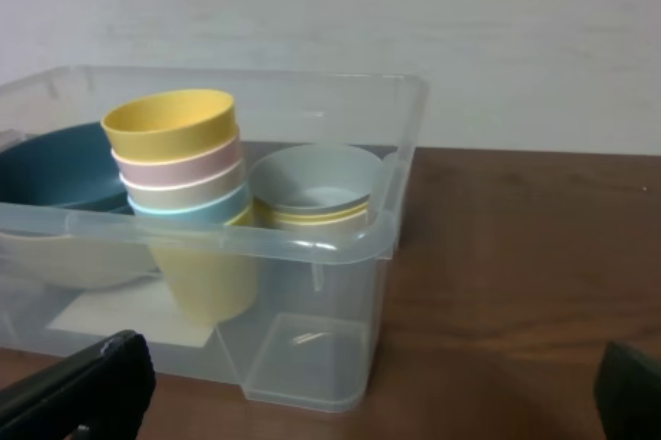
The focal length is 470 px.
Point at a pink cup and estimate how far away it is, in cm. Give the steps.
Location: (191, 169)
Opposite edges: (122, 172), (241, 150)
Size in the image = sqrt((241 - 122)^2 + (172 - 150)^2) = 121 px
True size ≈ 6.6 cm
Distance = focal length * true size / size in the image = 470 * 6.6 / 121 = 25.6 cm
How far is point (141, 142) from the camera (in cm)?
24.1
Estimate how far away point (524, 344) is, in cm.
32.1
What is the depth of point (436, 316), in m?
0.346
